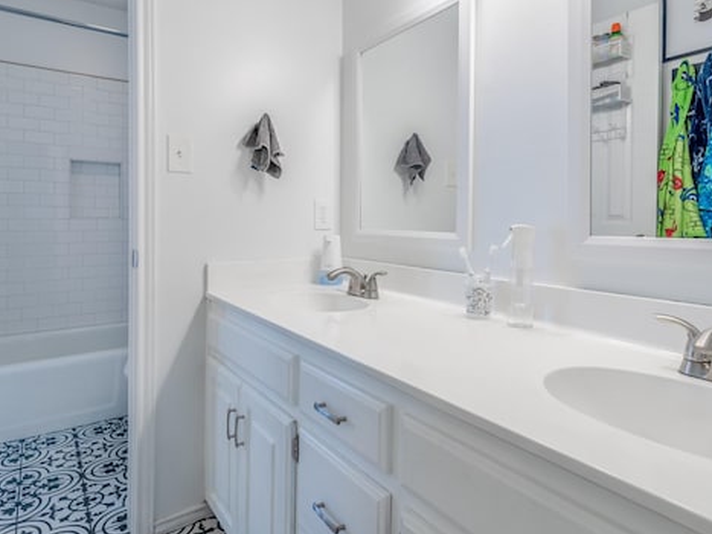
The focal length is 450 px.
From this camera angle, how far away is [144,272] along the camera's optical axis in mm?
1597

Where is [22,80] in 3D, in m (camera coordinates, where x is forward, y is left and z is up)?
(2.86, 2.02, 1.14)

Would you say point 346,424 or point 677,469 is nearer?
point 677,469

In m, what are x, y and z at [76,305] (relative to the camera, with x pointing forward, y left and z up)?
(3.12, 1.82, -0.25)

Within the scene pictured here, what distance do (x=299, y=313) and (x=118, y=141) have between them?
2.54 meters

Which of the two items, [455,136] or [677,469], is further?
[455,136]

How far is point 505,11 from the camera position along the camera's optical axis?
1211 millimetres

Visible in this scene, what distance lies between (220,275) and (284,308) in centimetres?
46

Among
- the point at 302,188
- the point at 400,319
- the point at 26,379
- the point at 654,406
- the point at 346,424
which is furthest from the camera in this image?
the point at 26,379

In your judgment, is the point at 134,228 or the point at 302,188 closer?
the point at 134,228

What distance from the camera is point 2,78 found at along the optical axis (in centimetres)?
281

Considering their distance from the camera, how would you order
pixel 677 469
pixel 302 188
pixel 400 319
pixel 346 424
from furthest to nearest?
pixel 302 188, pixel 400 319, pixel 346 424, pixel 677 469

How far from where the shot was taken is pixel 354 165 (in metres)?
1.89

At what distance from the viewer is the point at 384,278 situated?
1.71 metres

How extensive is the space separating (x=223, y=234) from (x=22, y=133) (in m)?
2.04

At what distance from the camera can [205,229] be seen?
1703mm

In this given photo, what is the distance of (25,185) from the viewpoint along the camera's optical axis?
2919 mm

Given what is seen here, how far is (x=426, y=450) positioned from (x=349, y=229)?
131 centimetres

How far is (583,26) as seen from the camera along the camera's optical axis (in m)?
1.01

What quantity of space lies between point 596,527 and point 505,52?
1.16 metres

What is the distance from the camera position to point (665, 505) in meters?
0.41

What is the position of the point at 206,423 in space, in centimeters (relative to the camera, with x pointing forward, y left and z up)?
(172, 54, -57)

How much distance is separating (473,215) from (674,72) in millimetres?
613
